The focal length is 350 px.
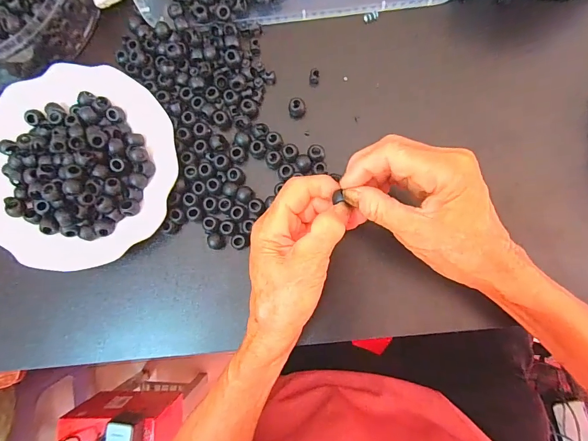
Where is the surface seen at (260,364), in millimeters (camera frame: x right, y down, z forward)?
(-25, 107, 256)

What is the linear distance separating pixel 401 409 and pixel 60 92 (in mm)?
461

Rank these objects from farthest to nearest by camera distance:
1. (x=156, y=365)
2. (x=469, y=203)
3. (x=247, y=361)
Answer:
(x=156, y=365), (x=247, y=361), (x=469, y=203)

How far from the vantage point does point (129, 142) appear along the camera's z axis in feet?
1.03

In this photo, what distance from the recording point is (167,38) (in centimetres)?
32.6

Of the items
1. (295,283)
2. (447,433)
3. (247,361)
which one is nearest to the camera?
(295,283)

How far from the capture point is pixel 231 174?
0.32 meters

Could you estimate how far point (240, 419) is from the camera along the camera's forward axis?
0.28 metres

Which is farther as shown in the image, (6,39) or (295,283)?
(6,39)

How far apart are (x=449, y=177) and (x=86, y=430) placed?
87.9 cm

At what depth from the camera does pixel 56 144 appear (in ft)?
0.98

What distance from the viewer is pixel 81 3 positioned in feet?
1.08

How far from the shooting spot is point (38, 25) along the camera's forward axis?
0.979ft

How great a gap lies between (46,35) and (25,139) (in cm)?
9.4

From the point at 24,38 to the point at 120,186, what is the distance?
14.6 cm

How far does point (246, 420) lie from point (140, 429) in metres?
0.54

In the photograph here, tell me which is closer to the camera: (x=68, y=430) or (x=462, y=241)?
(x=462, y=241)

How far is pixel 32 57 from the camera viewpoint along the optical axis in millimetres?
318

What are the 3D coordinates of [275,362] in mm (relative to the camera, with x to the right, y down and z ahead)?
(-14, 110, 267)

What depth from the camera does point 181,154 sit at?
31.6 cm

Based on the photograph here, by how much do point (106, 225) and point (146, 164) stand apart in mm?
64

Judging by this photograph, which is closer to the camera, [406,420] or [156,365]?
[406,420]

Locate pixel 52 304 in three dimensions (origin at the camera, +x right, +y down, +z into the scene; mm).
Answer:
(-219, 77, 319)
